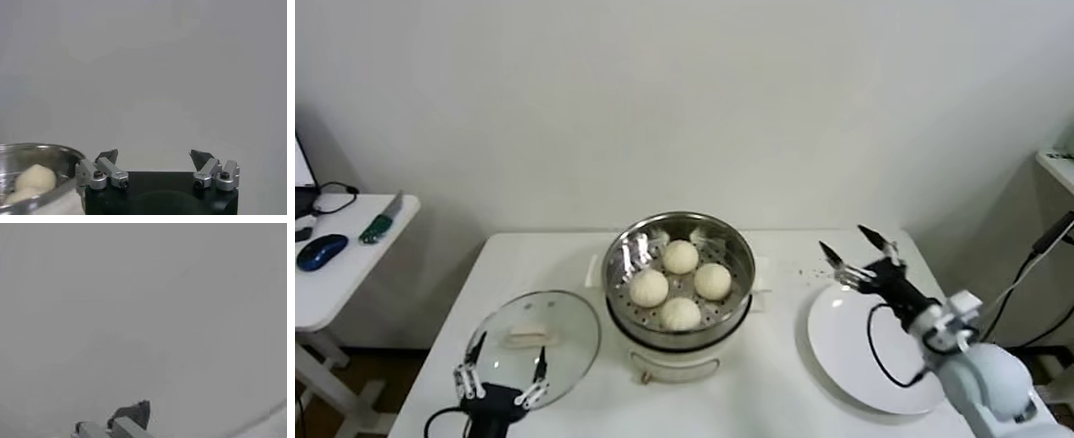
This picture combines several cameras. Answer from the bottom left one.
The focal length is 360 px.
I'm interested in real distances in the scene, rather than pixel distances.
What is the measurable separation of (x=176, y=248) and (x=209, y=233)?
0.221 feet

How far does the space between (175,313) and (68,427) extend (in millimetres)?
335

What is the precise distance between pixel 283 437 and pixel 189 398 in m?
0.206

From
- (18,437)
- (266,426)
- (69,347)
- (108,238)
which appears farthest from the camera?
(18,437)

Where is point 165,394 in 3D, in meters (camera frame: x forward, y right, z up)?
(0.728, 0.047, -0.129)

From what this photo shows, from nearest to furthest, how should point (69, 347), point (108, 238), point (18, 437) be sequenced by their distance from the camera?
point (108, 238)
point (69, 347)
point (18, 437)

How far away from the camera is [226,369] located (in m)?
0.690

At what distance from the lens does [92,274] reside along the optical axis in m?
0.716

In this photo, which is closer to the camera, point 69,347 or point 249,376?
point 249,376

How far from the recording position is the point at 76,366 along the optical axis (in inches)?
29.90

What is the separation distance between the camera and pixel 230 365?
0.687m

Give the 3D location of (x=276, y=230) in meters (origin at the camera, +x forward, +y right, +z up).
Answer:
(0.621, 0.245, 0.184)

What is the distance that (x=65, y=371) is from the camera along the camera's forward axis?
2.518 ft

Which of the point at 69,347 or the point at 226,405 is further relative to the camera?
the point at 69,347

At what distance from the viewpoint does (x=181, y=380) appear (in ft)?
2.344

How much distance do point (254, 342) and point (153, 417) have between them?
10.26 inches

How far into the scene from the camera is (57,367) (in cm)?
76.9

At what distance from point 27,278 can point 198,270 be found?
0.340 meters

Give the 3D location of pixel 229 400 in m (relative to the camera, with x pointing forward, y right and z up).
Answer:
(0.700, 0.173, -0.141)

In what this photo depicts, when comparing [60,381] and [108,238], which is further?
[60,381]

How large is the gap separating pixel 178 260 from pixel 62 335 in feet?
0.920

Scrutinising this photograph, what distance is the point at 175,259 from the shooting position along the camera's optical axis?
67.3 centimetres

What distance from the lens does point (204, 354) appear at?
69.5cm
